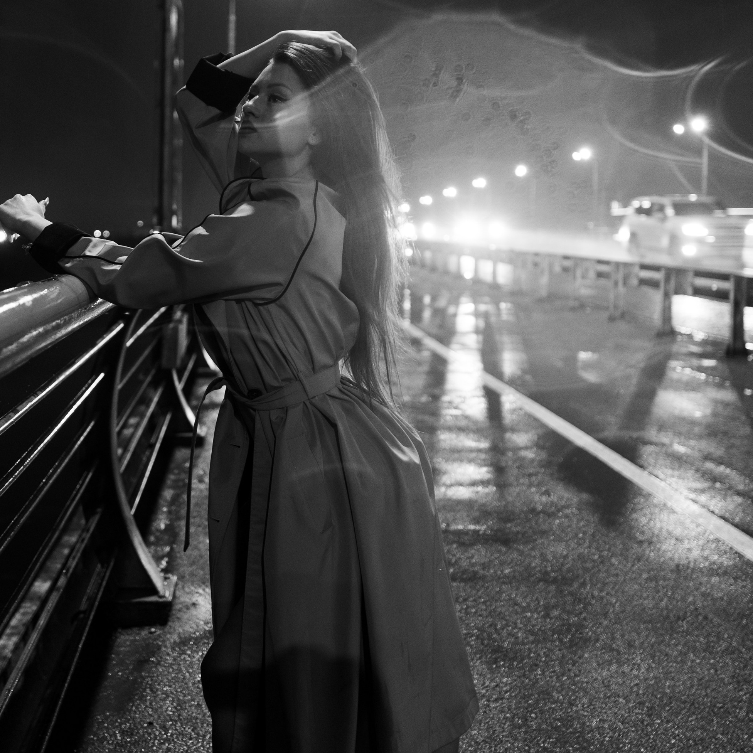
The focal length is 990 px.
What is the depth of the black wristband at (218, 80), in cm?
193.0
